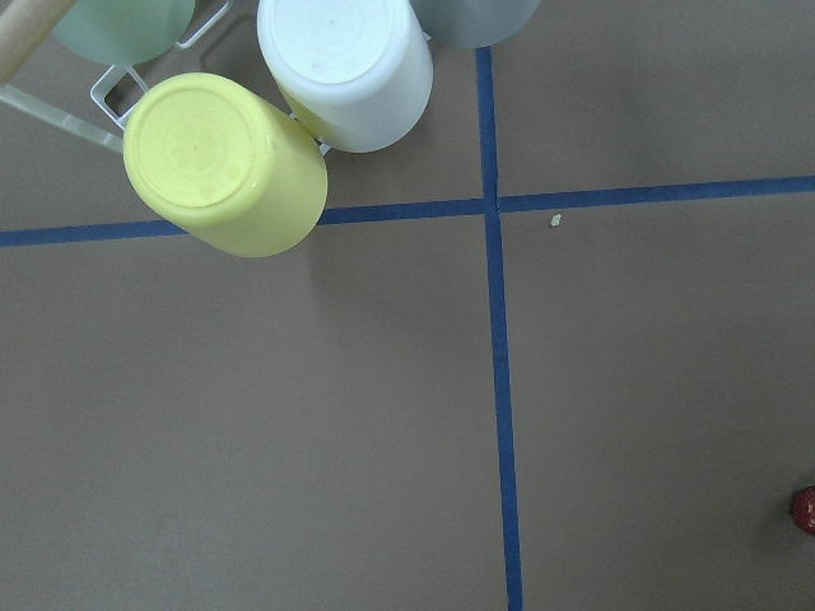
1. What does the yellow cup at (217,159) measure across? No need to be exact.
Around 2 in across.
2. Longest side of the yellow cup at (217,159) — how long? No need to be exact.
Looks like 4 in.
